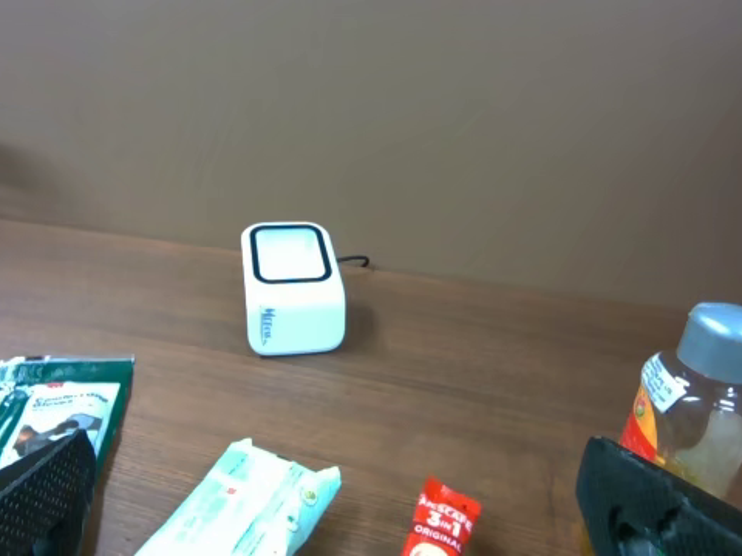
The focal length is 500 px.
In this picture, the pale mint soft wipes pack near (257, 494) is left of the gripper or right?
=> The pale mint soft wipes pack near (257, 494)? left.
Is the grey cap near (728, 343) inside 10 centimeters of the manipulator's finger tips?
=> no
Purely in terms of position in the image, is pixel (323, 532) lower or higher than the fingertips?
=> Pixel (323, 532) is lower in the image.
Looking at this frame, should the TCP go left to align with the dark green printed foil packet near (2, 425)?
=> yes
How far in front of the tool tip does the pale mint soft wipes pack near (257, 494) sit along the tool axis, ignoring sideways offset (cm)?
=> About 12.9 centimeters.
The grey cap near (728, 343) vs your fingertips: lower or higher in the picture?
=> The grey cap near (728, 343) is higher in the picture.
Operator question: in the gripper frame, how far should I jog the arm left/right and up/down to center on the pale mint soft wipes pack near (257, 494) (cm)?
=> It's 4.5 centimeters left and 15.3 centimeters down.
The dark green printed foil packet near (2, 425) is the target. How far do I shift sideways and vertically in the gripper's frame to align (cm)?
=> It's 22.7 centimeters left and 16.0 centimeters down.
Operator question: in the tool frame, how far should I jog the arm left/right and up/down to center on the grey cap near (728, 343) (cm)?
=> The gripper should go 16.0 centimeters right and 3.8 centimeters down.
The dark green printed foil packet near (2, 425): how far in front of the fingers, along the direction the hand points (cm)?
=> 19.0 centimeters along the approach axis.
